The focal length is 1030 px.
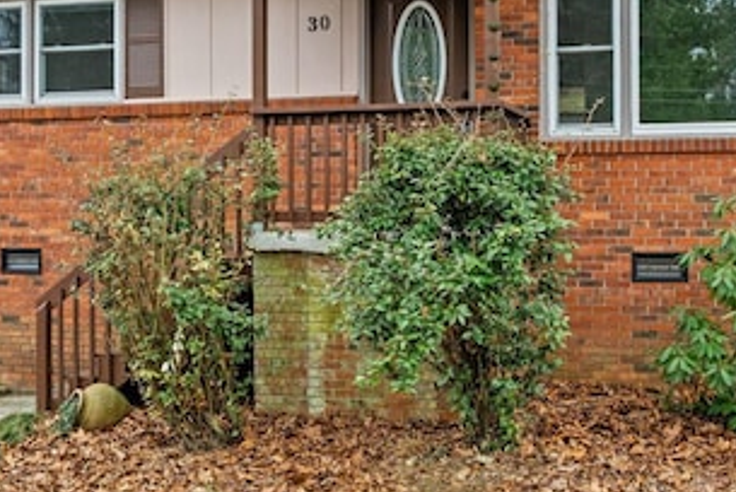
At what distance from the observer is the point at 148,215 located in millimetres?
6167

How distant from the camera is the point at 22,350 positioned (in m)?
9.03

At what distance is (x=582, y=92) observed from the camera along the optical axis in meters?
7.50

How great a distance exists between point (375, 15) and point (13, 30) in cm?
330

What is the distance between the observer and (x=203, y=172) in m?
6.42

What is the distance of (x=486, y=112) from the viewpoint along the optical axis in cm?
686

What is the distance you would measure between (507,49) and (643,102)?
1.06 m

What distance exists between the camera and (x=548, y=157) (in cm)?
562

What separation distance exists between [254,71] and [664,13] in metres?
3.02

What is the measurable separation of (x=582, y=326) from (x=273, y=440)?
97.3 inches

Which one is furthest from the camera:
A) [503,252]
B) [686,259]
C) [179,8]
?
[179,8]

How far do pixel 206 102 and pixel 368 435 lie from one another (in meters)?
3.59

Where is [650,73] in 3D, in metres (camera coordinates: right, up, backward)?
(2.05, 1.25, -7.33)

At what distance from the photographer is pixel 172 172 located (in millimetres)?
6386

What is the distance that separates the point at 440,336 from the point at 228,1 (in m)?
4.46

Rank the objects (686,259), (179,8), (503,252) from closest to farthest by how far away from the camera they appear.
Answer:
1. (503,252)
2. (686,259)
3. (179,8)

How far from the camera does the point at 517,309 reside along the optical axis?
5478 mm

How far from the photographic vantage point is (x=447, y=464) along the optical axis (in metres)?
5.54

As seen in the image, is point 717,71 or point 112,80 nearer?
point 717,71

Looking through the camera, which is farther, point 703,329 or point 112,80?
point 112,80

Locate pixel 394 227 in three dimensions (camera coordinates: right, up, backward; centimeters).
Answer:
(14, 10, -549)

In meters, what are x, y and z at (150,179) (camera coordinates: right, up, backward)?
(-1.33, 0.41, -6.31)

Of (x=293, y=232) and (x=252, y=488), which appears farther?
(x=293, y=232)
